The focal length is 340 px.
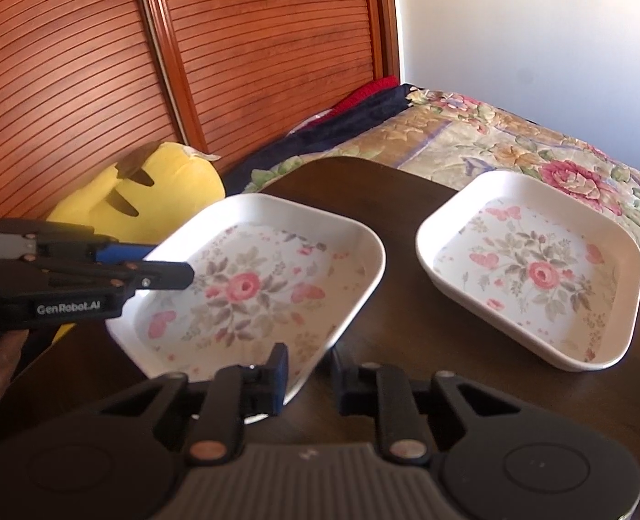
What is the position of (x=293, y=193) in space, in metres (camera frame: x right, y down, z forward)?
(-0.023, -0.058, 0.291)

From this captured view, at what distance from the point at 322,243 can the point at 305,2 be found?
0.815m

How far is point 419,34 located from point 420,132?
1.277 metres

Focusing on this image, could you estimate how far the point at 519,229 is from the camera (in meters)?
0.216

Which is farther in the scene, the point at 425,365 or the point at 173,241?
the point at 173,241

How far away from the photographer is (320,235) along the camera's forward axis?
22.6 centimetres

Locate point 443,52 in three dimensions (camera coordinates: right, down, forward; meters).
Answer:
(0.719, -1.206, 1.610)

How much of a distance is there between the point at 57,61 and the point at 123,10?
0.163m

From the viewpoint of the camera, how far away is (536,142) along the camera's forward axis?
2.857 feet

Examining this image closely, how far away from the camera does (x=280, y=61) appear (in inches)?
29.48

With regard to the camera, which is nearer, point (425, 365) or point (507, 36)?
point (425, 365)

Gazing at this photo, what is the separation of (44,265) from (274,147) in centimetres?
70.8

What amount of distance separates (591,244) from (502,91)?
1803 millimetres

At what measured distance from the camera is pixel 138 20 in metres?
0.484

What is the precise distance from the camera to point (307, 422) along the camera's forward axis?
0.146 meters

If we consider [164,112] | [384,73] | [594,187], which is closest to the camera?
[164,112]

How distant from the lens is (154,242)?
530mm

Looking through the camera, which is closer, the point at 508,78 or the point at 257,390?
the point at 257,390

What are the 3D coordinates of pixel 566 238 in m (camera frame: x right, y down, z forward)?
(0.183, -0.017, 0.203)

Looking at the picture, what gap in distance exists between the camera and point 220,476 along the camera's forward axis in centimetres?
4.7

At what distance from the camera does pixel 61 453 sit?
1.67 inches

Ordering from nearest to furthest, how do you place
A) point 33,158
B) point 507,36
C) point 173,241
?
point 173,241 < point 33,158 < point 507,36

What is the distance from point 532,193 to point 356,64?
90.6cm
